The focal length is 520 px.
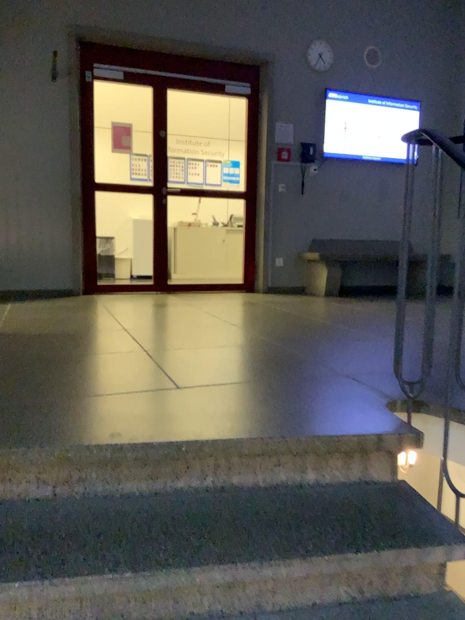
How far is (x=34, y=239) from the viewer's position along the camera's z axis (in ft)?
15.8

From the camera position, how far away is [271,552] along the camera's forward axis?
1233mm

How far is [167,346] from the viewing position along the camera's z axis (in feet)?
8.97

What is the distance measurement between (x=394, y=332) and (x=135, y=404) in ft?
3.22

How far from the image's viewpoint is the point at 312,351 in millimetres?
2676

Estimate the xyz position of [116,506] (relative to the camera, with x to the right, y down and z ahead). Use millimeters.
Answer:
(-314, 553, 1412)

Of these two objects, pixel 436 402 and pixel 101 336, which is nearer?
pixel 436 402

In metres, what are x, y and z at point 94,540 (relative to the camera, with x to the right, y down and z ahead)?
(-0.33, 0.58, 1.26)

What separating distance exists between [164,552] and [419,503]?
0.74 m

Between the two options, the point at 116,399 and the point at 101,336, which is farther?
the point at 101,336

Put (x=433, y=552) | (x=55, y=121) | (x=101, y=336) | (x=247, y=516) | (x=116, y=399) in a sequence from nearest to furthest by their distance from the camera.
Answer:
(x=433, y=552) → (x=247, y=516) → (x=116, y=399) → (x=101, y=336) → (x=55, y=121)

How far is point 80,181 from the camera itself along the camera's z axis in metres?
4.94

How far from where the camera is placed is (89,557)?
3.91ft

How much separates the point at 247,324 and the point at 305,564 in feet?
7.70

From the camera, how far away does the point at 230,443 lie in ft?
4.87

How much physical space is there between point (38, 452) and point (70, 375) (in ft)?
2.41

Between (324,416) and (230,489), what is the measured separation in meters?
0.39

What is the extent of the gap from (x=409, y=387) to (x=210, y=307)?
115 inches

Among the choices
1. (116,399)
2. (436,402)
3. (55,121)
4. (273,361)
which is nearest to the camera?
(436,402)

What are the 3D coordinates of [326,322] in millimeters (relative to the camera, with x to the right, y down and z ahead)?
(670, 133, 3641)

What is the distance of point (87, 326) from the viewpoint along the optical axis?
3332 mm

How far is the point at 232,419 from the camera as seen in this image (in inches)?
64.4

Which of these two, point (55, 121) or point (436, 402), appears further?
point (55, 121)
